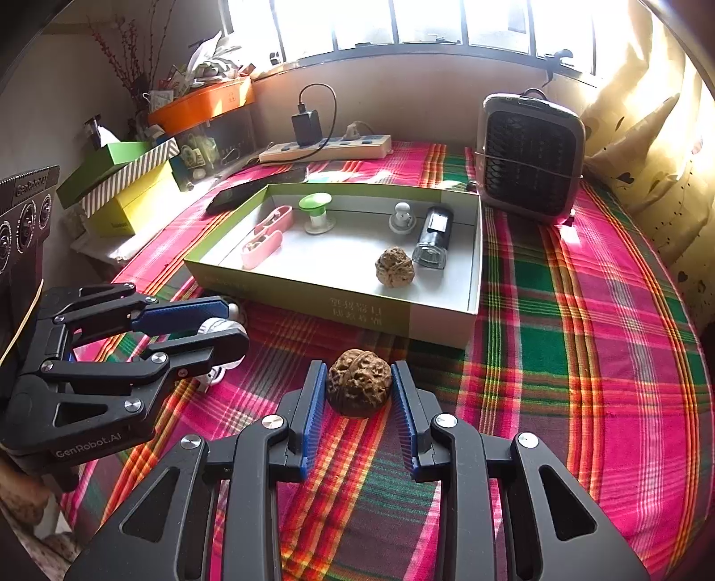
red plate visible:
N.
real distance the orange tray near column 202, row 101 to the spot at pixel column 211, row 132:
8.8 cm.
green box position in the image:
column 358, row 310
